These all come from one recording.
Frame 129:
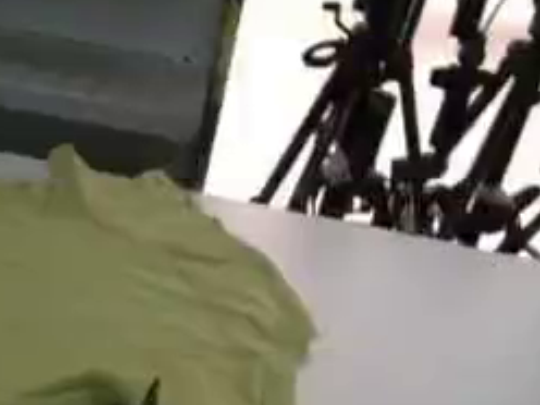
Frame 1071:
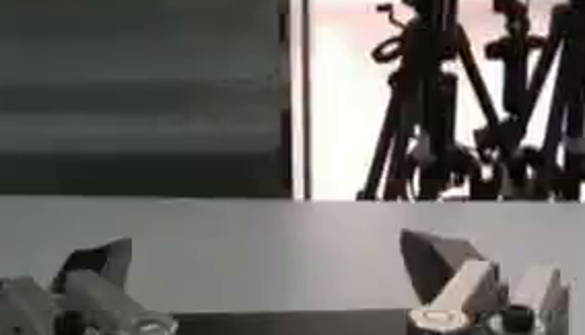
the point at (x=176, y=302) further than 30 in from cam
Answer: Nope.
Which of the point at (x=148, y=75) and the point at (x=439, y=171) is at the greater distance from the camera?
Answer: The point at (x=148, y=75).
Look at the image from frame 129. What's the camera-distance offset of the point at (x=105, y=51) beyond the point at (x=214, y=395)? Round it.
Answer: 40 in.
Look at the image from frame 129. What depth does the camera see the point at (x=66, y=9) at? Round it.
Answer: 55 in.
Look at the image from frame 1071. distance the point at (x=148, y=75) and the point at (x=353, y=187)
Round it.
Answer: 21 in.
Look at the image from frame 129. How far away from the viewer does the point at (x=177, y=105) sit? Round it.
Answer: 46 in.
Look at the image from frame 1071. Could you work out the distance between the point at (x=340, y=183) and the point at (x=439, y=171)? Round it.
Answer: 20 in.
